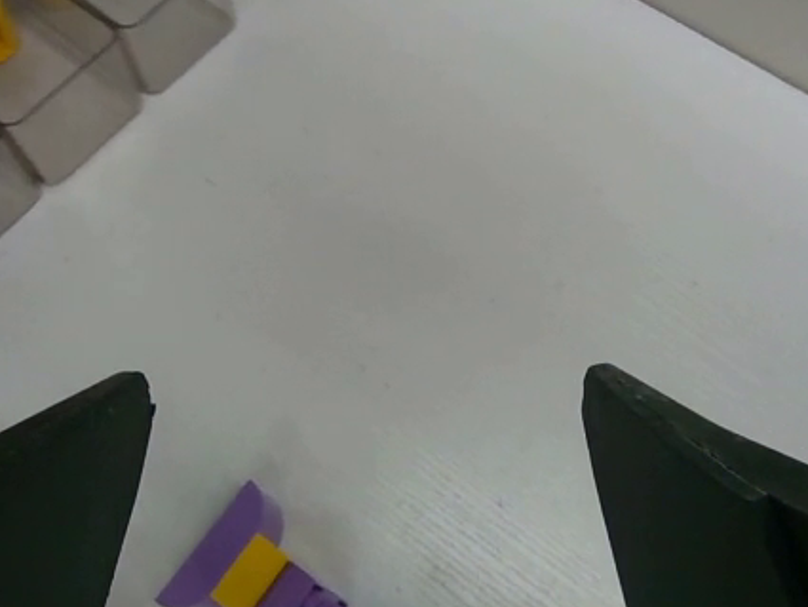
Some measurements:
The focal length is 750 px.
Tapping the purple plastic brick near (x=250, y=514) on its left edge sends it which way, toward the centre or away from the centre of the image?
(1) away from the centre
(2) toward the centre

(2)

Which half of the frame is the worse place to drop a tool that must not touch the purple plastic brick near (x=250, y=514), left or right?
(1) left
(2) right

(1)

To find the yellow brick near (x=259, y=566) in a copy of this photo flipped top-to-bottom, should you look on the left or right?
(1) right
(2) left

(2)

